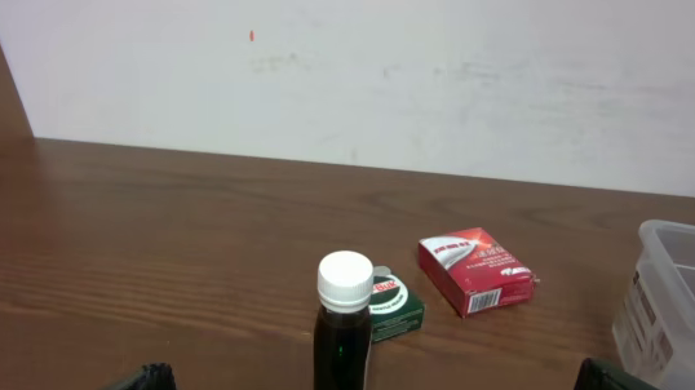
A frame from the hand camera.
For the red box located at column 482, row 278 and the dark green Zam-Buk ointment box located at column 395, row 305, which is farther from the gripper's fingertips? the red box
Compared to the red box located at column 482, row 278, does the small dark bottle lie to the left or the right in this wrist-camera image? left
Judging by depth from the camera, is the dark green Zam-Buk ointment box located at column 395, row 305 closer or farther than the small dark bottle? farther
